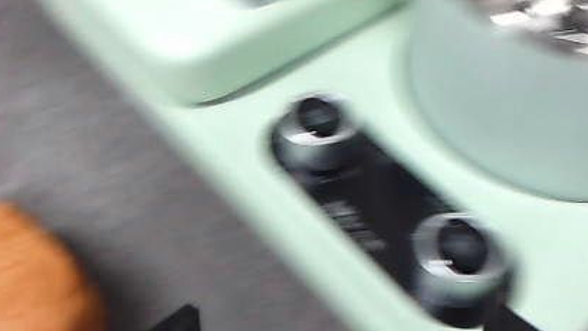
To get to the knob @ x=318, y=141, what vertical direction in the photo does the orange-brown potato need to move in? up
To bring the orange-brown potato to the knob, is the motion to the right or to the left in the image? right
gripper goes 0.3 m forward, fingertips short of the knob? no
